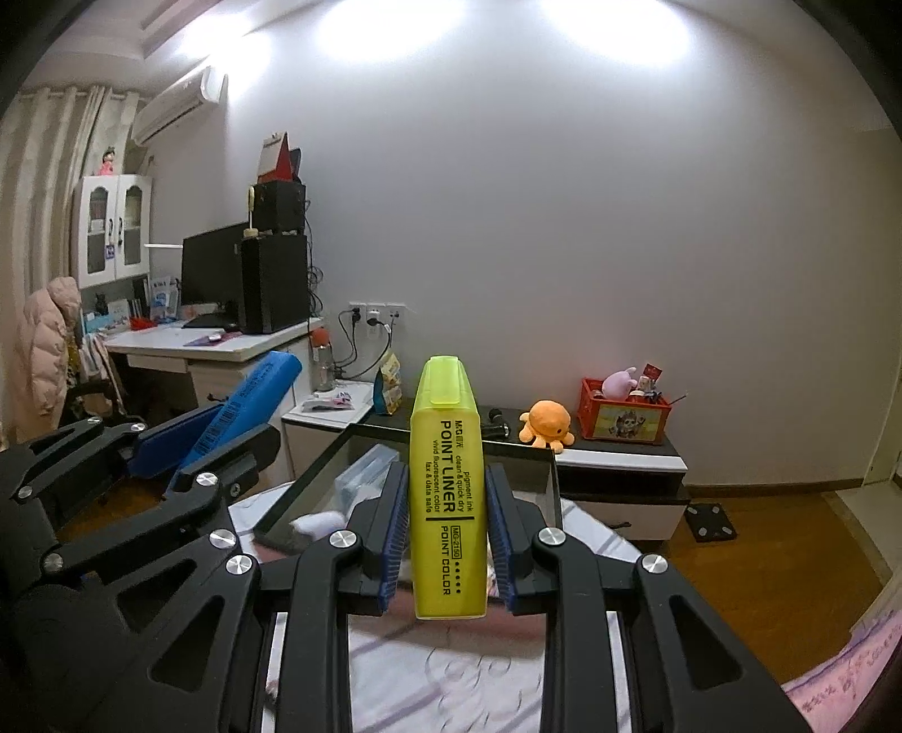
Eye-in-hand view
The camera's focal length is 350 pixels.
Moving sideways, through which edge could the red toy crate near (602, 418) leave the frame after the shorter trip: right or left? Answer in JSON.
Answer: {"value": "right"}
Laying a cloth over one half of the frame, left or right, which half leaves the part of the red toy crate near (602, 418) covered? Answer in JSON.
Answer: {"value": "right"}
